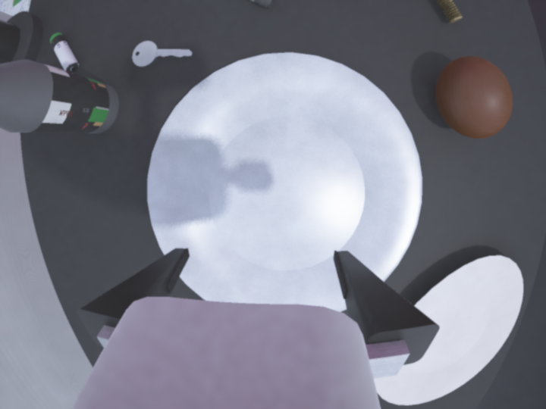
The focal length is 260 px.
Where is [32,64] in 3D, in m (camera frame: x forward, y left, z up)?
(0.087, 0.133, 0.077)

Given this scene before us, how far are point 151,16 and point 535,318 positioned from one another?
0.779 m

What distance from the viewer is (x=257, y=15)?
17.1 cm

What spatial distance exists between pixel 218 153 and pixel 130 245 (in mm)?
116

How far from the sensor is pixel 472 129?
149mm

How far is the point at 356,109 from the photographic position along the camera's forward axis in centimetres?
17.7

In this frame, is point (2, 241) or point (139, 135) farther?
point (2, 241)

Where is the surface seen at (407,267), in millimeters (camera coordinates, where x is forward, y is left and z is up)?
(219, -125, -59)

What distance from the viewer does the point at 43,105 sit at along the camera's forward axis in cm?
10.1

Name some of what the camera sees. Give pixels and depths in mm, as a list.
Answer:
- plate (283, 181): 196 mm
- key (153, 52): 172 mm
- ball (474, 97): 132 mm
- bottle (53, 100): 107 mm
- battery (64, 53): 156 mm

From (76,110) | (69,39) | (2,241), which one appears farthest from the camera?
(2,241)

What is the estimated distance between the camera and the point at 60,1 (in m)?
0.153

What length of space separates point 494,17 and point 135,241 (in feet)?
1.439

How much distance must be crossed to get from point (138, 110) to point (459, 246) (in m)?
0.319

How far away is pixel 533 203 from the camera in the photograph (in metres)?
0.210

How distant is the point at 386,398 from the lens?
0.235 m

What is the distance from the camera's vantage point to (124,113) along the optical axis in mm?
185

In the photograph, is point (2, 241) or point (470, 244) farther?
point (2, 241)
